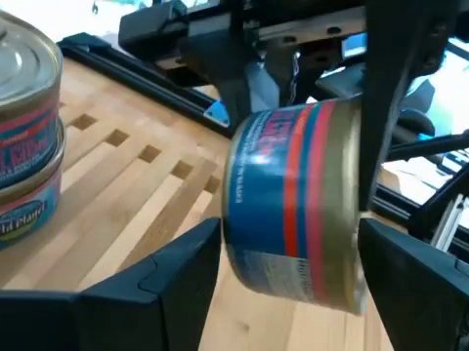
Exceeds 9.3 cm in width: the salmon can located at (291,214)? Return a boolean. False
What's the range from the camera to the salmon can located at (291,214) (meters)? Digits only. 0.100
